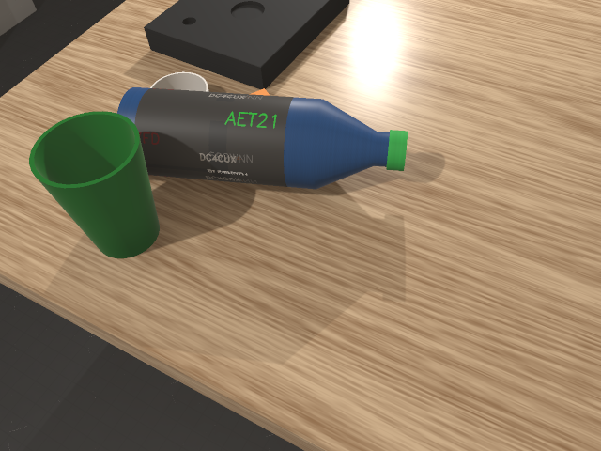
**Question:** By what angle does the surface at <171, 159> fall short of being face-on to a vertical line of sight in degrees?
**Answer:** roughly 79 degrees

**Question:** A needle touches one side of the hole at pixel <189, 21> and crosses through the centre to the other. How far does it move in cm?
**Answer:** roughly 1.4 centimeters

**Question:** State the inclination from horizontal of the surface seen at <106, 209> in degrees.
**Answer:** roughly 83 degrees

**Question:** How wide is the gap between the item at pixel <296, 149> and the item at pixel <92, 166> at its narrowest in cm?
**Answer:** roughly 1.3 centimeters

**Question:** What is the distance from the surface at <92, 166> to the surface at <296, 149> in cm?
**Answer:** roughly 14.8 centimeters

